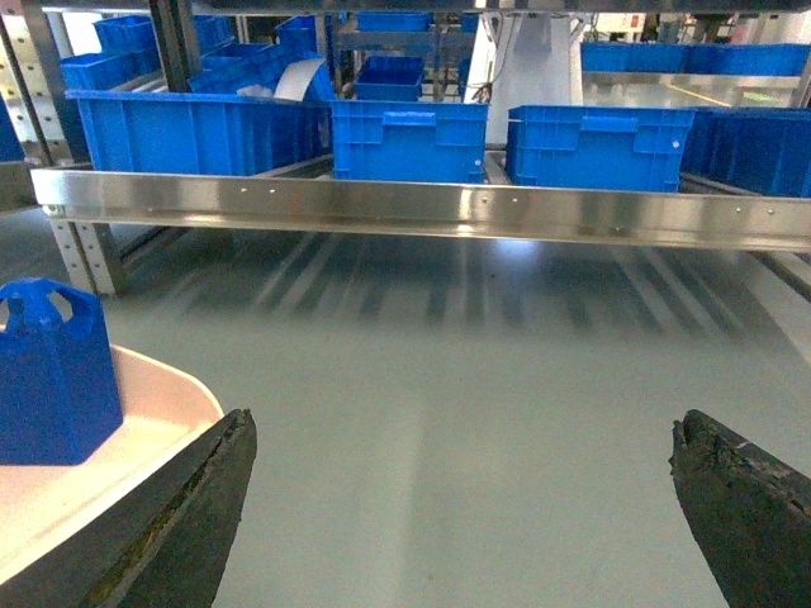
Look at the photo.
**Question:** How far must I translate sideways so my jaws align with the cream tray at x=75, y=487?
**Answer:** 159 millimeters to the left.

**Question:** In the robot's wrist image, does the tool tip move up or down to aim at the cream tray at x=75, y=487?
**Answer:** Down.

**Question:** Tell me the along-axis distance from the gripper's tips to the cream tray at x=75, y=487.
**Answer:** Approx. 78 millimeters.

